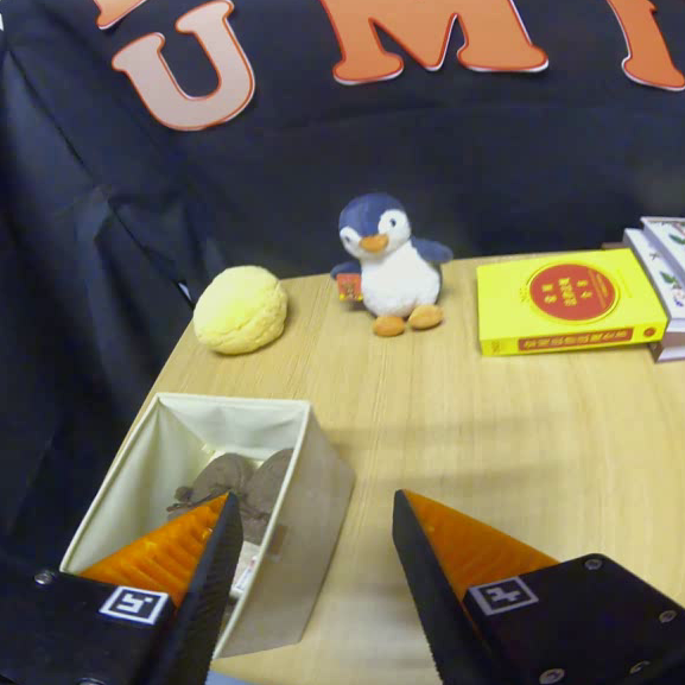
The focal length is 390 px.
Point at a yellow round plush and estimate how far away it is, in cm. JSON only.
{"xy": [240, 310], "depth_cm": 58.9}
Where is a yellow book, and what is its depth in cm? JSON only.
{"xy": [569, 306], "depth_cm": 43.3}
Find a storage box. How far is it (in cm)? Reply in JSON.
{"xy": [302, 518], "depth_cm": 28.5}
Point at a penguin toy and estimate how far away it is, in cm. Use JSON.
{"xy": [392, 265], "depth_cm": 52.8}
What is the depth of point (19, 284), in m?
0.697
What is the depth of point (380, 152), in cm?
60.1
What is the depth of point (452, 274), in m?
0.629
